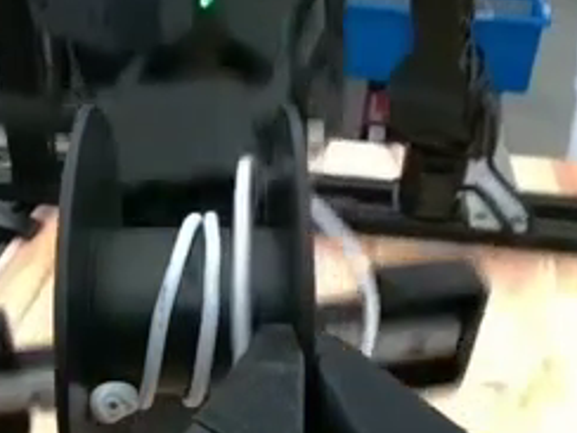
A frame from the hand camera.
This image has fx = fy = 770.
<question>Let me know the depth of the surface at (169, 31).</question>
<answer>25 cm</answer>
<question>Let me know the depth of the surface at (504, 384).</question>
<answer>53 cm</answer>
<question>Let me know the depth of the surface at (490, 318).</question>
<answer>59 cm</answer>
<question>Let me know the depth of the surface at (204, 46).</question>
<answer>26 cm</answer>
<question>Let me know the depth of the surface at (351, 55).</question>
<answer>204 cm</answer>
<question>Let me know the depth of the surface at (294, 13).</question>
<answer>31 cm</answer>
